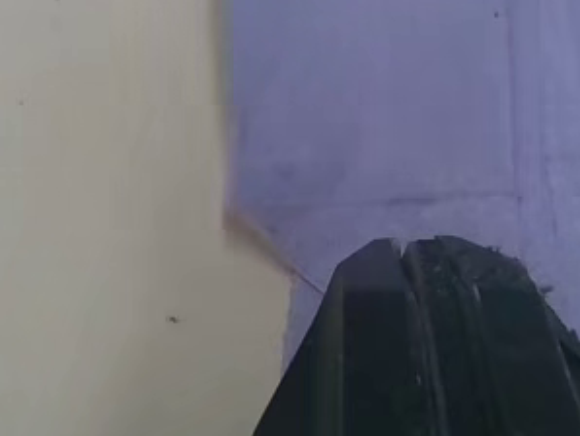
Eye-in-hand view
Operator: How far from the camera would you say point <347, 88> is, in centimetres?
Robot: 10.8 cm
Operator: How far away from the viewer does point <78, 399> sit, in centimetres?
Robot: 10.2 cm
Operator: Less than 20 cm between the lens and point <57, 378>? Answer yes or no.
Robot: yes
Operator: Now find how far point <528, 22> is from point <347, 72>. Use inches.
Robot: 1.1 in
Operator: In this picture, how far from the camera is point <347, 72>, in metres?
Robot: 0.109 m
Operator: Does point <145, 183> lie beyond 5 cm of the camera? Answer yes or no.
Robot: yes
